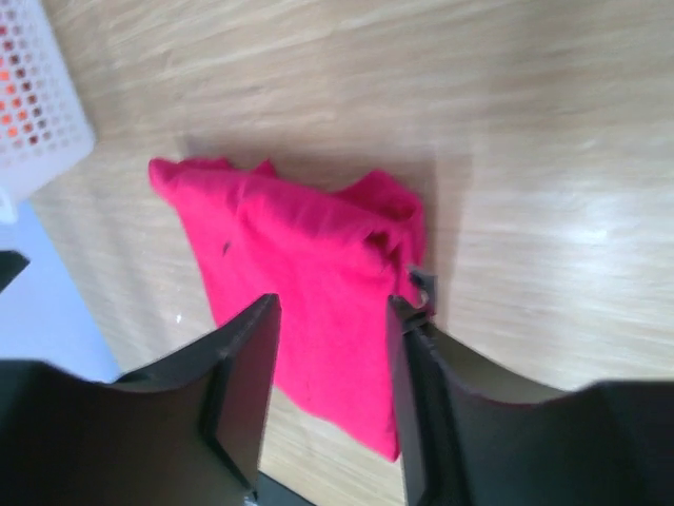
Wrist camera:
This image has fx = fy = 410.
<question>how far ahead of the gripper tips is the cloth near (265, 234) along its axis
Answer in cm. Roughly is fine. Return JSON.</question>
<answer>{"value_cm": 9}</answer>
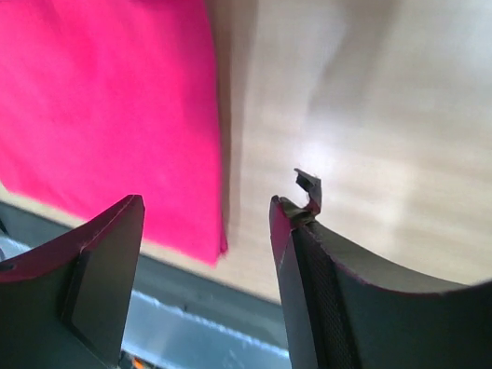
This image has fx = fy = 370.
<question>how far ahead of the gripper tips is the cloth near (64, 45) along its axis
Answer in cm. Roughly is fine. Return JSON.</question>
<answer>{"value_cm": 7}</answer>
